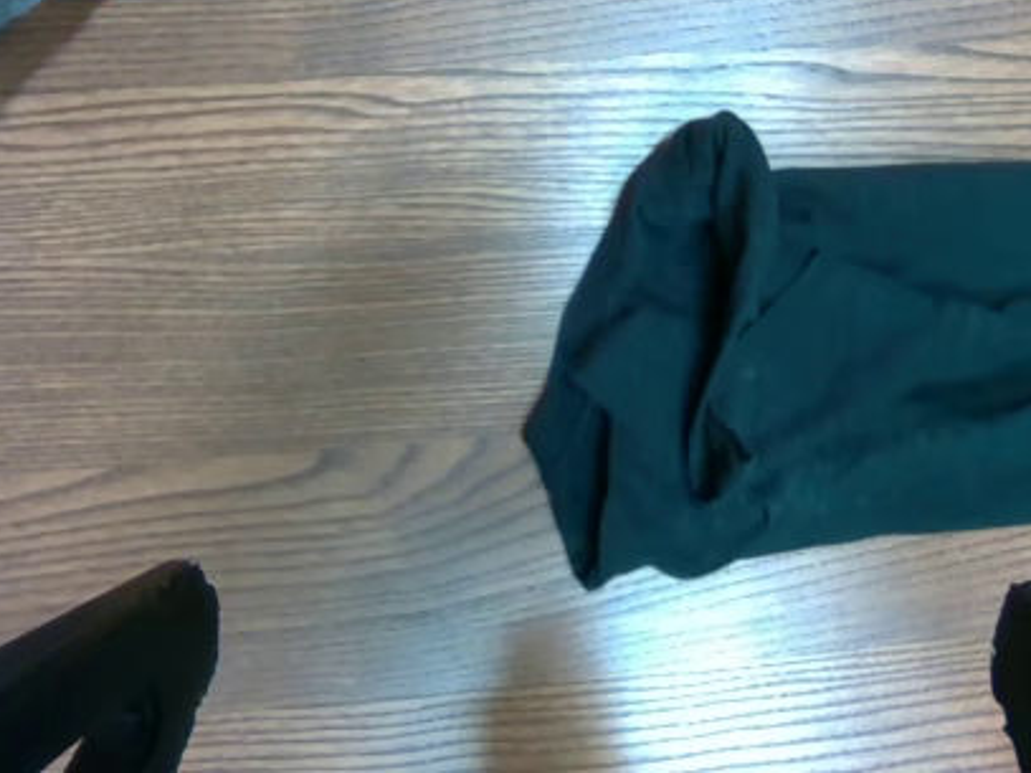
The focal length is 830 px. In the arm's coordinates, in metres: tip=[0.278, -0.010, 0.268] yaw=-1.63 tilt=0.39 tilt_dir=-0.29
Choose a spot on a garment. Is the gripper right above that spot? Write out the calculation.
Garment: at (925, 345)
Spot straight below the gripper: (550, 343)
Error right in the picture: about 0.171 m
Error up in the picture: about 0.000 m
Picture right, in the arm's axes = (cos(yaw), sin(yaw)) = (cos(-1.63), sin(-1.63)) = (-0.059, -0.998)
Picture up, in the arm's axes = (-sin(yaw), cos(yaw)) = (0.998, -0.059)
Move = error right * picture right + error up * picture up = 0.171 * (-0.059, -0.998) + 0.000 * (0.998, -0.059) = (-0.010, -0.171) m
New position = tip + move = (0.278, -0.010) + (-0.010, -0.171) = (0.268, -0.181) m
Length of the move = sqrt((-0.010)^2 + (-0.171)^2) = 0.171 m
Lined up (within 0.02 m)? 0.171 >= 0.02, so no
